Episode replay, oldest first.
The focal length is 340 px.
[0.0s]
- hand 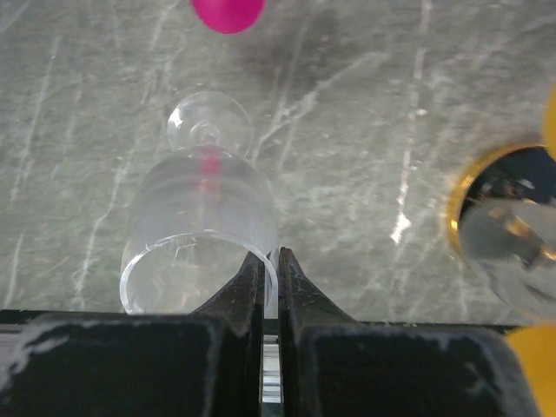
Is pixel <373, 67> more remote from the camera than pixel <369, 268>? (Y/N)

N

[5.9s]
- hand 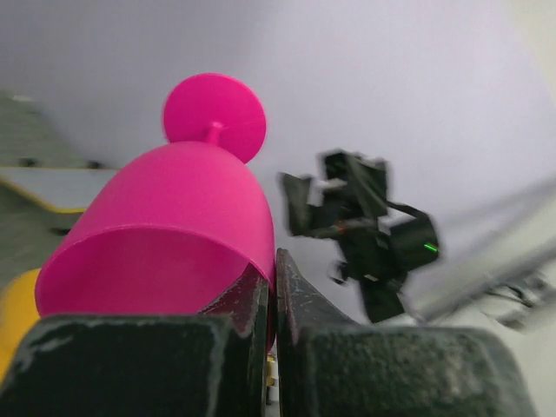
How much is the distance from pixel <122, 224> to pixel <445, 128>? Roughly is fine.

77 centimeters

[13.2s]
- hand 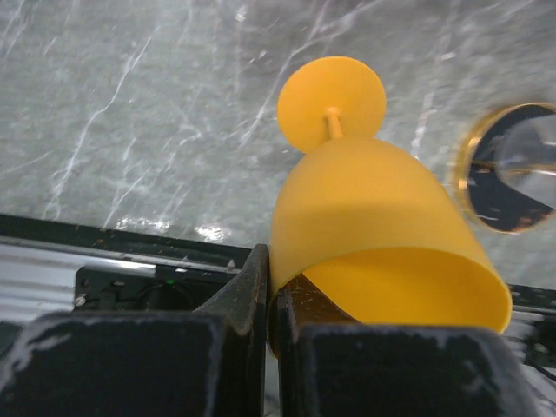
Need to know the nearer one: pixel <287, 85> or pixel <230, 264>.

pixel <287, 85>

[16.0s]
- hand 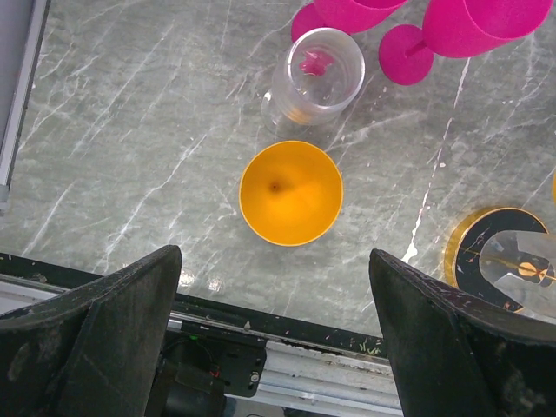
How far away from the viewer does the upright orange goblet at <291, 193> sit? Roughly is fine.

37 centimeters

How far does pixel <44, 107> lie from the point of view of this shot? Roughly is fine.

39 centimeters

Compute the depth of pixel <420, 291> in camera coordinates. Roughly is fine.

10 centimeters

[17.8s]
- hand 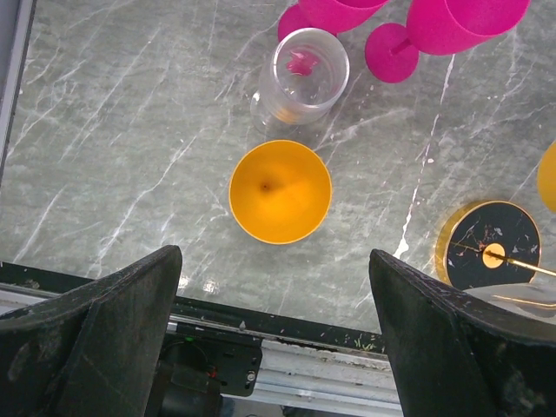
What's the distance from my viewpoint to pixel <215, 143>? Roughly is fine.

42 centimeters

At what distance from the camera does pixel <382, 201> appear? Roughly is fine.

46 centimeters

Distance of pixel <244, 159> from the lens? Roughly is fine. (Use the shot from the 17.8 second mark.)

27 centimeters

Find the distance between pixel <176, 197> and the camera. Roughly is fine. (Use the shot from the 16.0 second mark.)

42 centimeters

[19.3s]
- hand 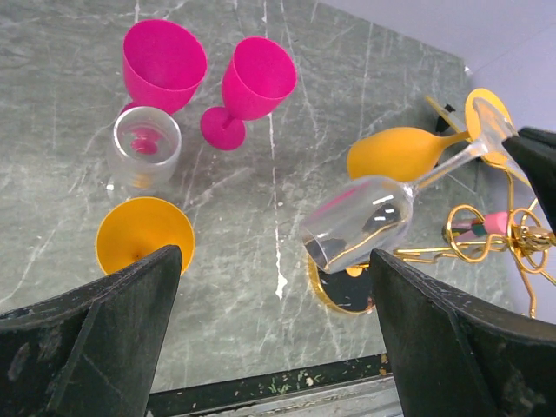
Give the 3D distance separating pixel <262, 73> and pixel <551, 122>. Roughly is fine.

72 centimeters

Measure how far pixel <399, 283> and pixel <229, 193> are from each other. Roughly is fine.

43 centimeters

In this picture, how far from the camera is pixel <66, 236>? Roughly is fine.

41 centimeters

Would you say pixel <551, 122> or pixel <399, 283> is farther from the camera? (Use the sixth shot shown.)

pixel <551, 122>

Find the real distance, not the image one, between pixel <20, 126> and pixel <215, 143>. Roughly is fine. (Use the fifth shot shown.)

22 centimeters

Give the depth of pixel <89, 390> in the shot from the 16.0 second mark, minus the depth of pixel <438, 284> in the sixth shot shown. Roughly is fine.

-3 centimeters

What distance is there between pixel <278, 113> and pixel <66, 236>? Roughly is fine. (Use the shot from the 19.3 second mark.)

38 centimeters

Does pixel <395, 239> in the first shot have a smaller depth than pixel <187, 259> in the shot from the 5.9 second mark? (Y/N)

N

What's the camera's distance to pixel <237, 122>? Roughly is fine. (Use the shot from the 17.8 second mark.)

42 centimeters

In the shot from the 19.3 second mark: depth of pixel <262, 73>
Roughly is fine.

45 centimeters

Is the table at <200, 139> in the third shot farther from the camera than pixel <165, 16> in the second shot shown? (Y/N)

N

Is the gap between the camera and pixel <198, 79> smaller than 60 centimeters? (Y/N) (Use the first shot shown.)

Y

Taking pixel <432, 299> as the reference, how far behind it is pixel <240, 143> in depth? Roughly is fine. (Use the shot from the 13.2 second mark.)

23 centimeters

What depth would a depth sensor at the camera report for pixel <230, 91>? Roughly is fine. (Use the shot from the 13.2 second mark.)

35 centimeters

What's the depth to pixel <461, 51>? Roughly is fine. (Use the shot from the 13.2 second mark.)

37 centimeters

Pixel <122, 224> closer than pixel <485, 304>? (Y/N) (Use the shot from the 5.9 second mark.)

Y

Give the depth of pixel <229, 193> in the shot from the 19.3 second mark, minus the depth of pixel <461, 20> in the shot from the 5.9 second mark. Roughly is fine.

-12 centimeters

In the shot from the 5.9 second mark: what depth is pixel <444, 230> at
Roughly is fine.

82 centimeters

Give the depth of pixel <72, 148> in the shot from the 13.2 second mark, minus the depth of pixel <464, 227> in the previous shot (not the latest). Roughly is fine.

-12 centimeters

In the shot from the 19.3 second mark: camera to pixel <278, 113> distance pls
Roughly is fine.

60 centimeters

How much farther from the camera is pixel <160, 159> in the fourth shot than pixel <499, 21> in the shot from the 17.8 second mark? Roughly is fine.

10 centimeters

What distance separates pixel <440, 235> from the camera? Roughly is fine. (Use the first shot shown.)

40 centimeters

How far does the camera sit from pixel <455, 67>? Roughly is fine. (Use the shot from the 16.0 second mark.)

44 centimeters

